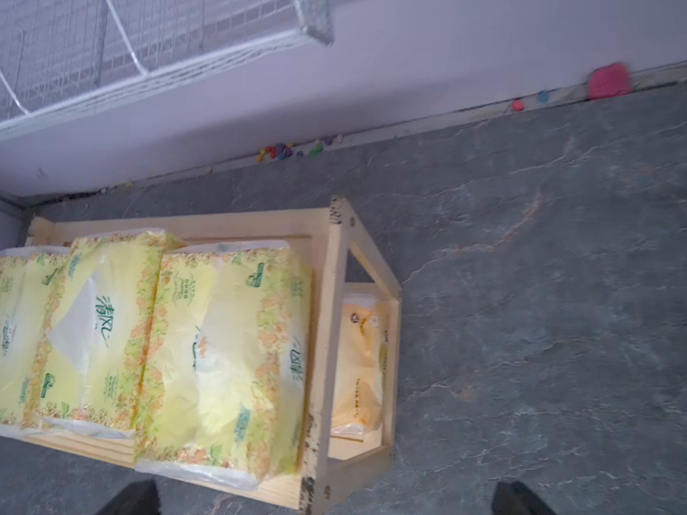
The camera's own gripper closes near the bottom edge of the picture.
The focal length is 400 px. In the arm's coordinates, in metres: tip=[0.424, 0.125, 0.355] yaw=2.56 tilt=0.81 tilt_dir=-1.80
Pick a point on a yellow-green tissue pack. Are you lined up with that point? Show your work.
Yellow-green tissue pack: at (225, 355)
Where the gripper would land if lowered vertically: (438, 437)
Offset right in the image ≈ -0.092 m
Offset up in the image ≈ 0.049 m
Image right, in the arm's axes = (cos(yaw), sin(yaw)) = (cos(2.56), sin(2.56)) = (-0.836, 0.549)
Image up, in the arm's axes = (-sin(yaw), cos(yaw)) = (-0.549, -0.836)
Move = offset right · image right + offset up · image up = -0.092 · (-0.836, 0.549) + 0.049 · (-0.549, -0.836) = (0.050, -0.091) m
New position = tip + move = (0.424, 0.125) + (0.050, -0.091) = (0.474, 0.034) m
Length of the move = √(0.050² + (-0.091)²) = 0.104 m
Lined up (within 0.02 m)? 0.104 ≥ 0.02, so no
